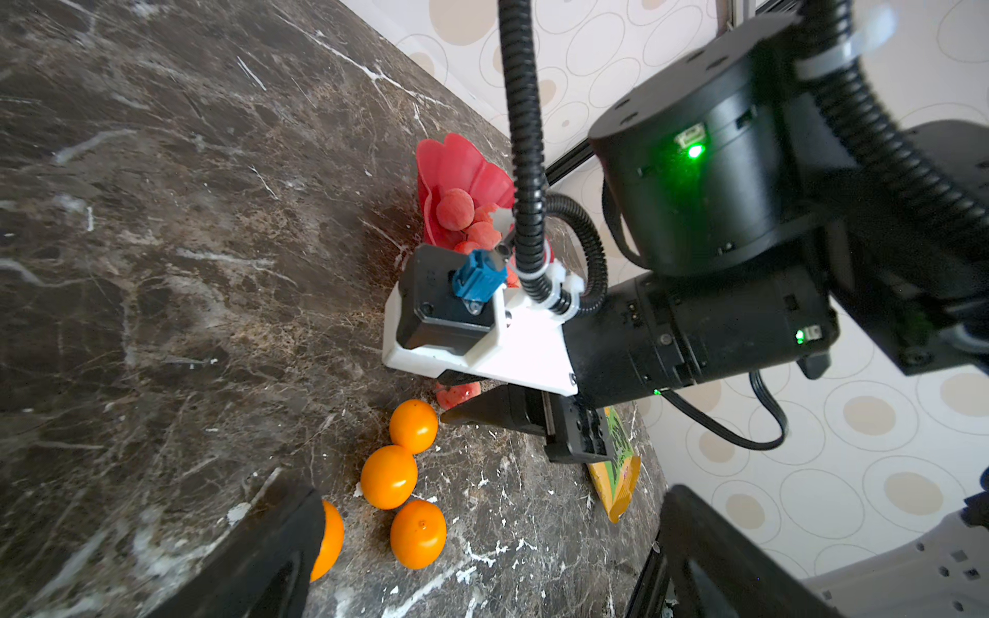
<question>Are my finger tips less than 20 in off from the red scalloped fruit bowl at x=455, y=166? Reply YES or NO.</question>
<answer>YES</answer>
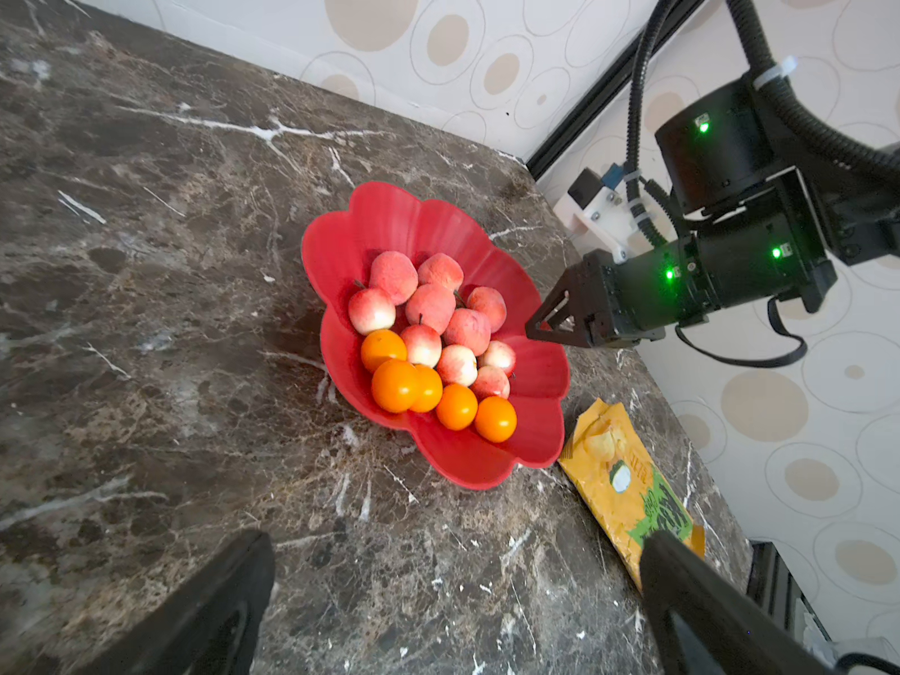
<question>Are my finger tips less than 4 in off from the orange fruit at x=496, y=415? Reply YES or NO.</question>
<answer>NO</answer>
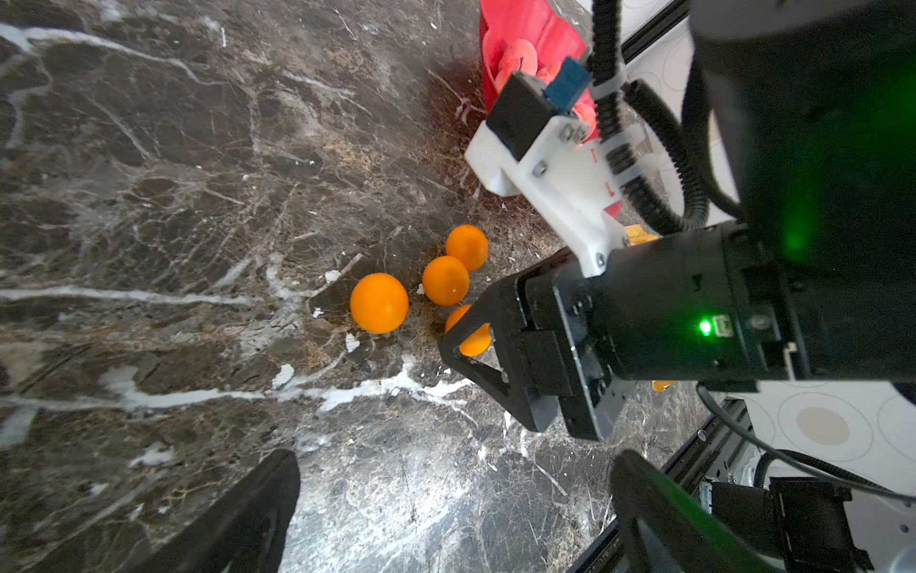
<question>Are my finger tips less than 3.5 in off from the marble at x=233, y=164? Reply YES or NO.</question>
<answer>NO</answer>
